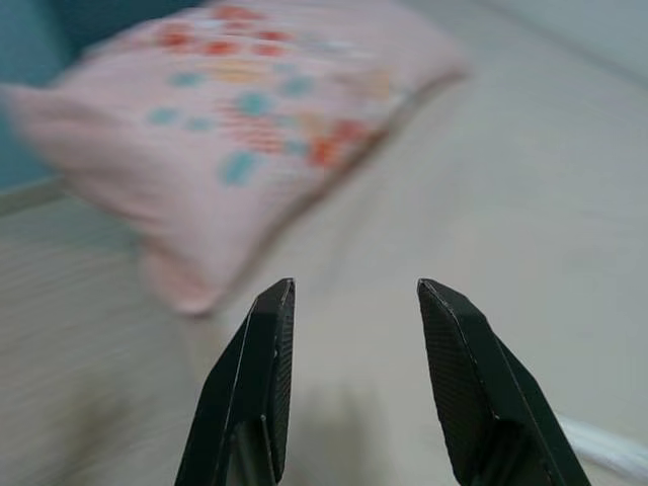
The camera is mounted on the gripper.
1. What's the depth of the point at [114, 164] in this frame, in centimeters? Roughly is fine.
41
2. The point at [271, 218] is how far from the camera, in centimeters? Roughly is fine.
43
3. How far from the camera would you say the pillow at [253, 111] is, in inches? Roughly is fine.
16
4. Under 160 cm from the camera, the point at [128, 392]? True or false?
True.
